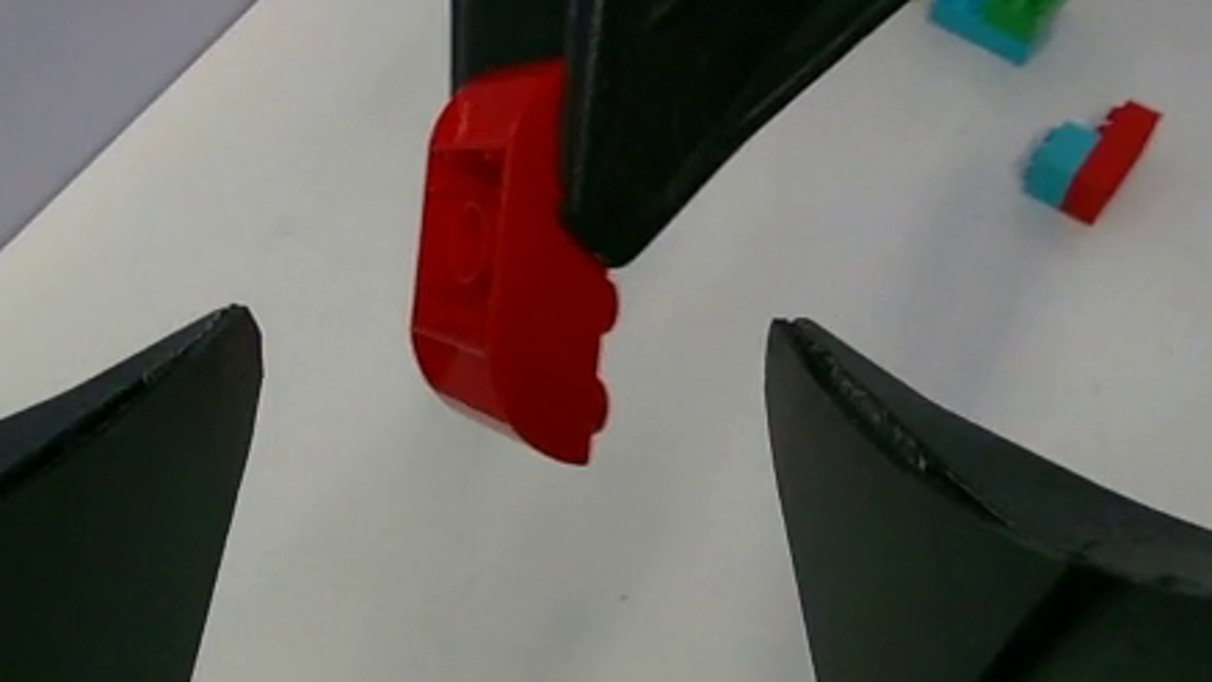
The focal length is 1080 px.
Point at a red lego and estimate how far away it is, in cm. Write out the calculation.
Position in the image: (517, 263)
Opposite edges: (502, 425), (539, 63)
Size in the image = √((539 - 502)² + (425 - 63)²) = 364 px
Actual size ≈ 5.4 cm
Distance = focal length · actual size / size in the image = 1080 · 5.4 / 364 = 16.0 cm
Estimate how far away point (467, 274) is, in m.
0.17
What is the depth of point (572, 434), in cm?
16.5
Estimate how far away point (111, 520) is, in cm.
10.4
